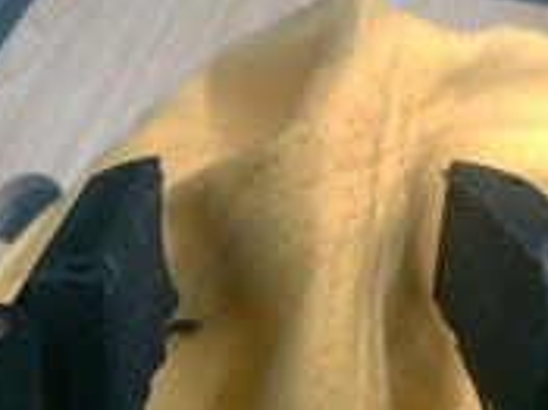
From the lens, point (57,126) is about 44.6 centimeters away.
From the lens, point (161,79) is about 45.7 centimeters away.
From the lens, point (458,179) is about 10.2 centimeters away.
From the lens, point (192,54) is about 46.5 centimeters away.
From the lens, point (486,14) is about 46.8 centimeters away.
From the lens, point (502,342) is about 8.8 centimeters away.
